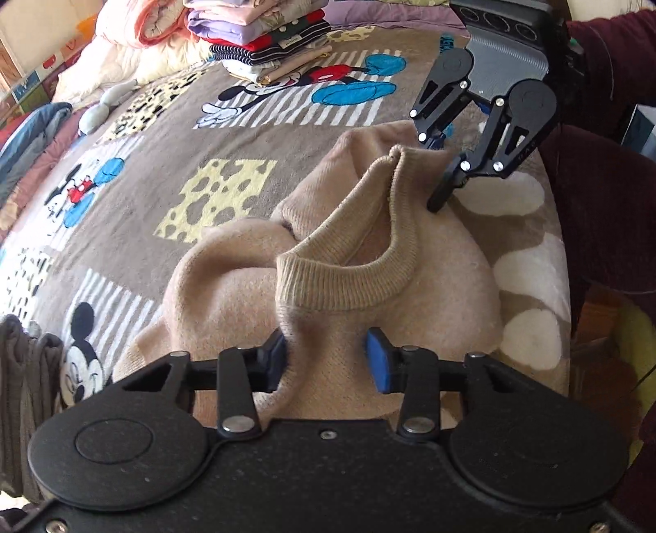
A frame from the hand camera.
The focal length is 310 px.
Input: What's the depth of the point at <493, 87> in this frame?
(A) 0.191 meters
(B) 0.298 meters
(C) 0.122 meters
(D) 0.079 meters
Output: (A) 0.191 meters
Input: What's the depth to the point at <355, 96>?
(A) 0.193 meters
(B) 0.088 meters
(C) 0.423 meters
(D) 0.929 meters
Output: (C) 0.423 meters
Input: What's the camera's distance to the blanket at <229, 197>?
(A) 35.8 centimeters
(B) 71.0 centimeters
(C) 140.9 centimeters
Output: (A) 35.8 centimeters
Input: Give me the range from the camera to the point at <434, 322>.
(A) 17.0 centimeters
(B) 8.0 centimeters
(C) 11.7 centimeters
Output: (A) 17.0 centimeters
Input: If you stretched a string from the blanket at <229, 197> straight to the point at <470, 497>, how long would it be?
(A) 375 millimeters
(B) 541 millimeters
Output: (A) 375 millimeters
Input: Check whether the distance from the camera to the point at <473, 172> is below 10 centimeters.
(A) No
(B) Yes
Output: (A) No
